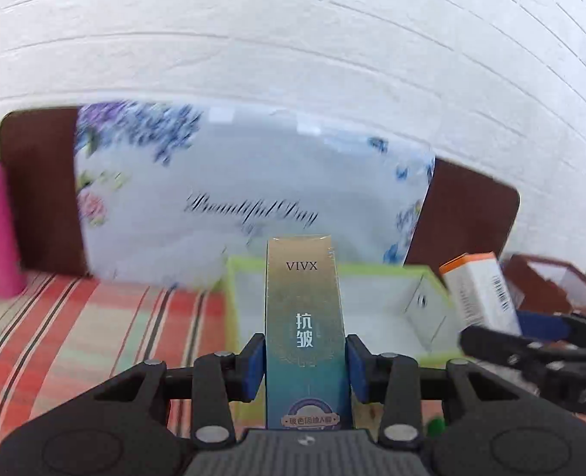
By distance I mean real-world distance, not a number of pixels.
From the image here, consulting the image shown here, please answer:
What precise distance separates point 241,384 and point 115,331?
32.3 cm

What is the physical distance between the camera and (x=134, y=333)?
0.342 metres

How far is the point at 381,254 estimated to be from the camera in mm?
465

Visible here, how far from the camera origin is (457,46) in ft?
1.160

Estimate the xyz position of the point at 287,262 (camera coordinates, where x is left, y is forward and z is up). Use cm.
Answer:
(0.3, 16.1, -1.2)

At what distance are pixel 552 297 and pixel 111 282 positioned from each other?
72.4cm

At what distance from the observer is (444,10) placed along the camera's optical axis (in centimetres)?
32.7

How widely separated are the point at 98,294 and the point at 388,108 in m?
0.476

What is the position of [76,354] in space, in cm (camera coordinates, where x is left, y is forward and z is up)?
(25.4, 29.1, -12.8)

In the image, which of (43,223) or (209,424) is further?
(43,223)

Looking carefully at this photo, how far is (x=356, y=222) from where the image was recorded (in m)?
0.437

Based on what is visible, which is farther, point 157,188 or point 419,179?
point 419,179

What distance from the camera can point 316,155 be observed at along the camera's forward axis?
1.276 feet

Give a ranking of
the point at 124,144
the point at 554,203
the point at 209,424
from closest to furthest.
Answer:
the point at 209,424 → the point at 124,144 → the point at 554,203

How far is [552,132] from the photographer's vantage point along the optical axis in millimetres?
424

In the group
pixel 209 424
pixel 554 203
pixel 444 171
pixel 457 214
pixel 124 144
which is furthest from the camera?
pixel 554 203

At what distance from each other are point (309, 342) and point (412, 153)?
35.1 centimetres

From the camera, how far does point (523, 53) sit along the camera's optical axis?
35.7 cm

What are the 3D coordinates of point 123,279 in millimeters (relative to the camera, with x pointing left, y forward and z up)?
(257, 432, -58)

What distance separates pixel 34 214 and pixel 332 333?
47.4 cm

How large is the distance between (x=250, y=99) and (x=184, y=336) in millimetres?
300

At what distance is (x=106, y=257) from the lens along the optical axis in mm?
410

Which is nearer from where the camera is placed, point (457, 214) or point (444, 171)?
point (444, 171)
